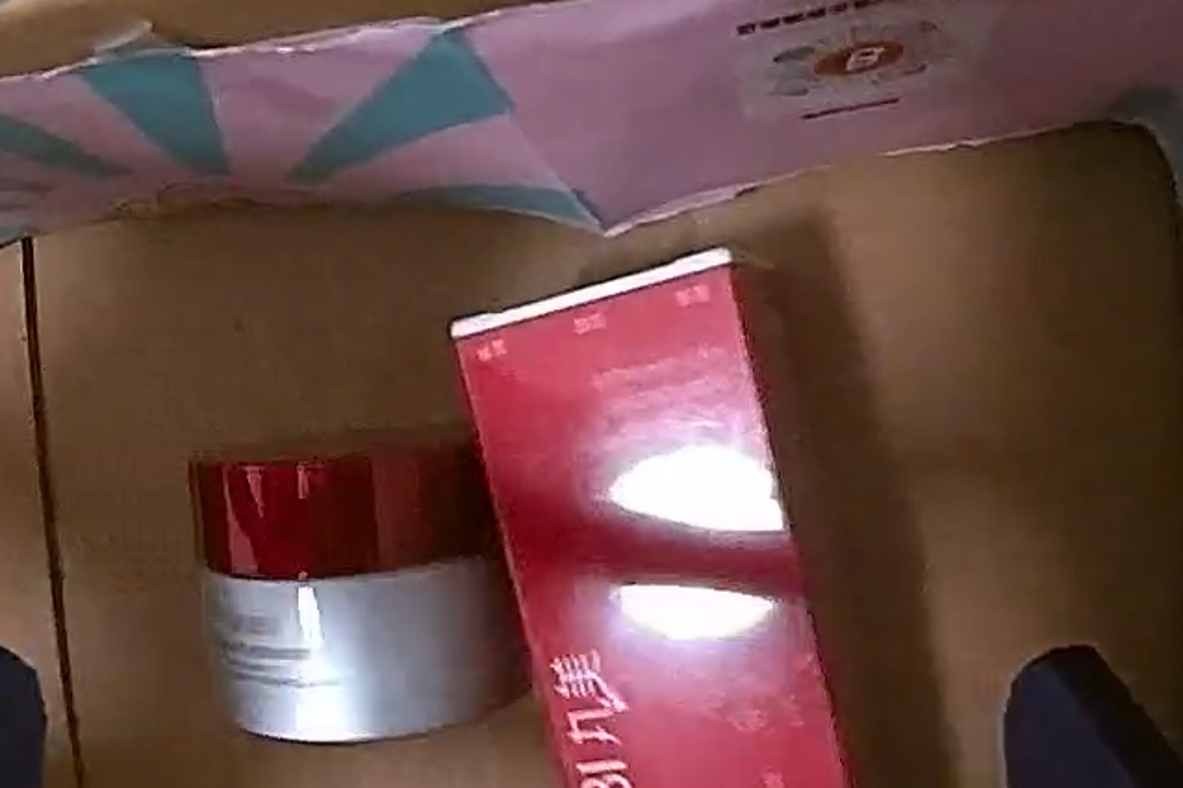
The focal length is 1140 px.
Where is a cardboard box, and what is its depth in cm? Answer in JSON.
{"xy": [666, 603], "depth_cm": 14.5}
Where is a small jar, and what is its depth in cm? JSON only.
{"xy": [347, 560], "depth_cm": 15.3}
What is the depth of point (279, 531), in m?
0.154
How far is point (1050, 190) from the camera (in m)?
0.168
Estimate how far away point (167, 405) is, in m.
0.211
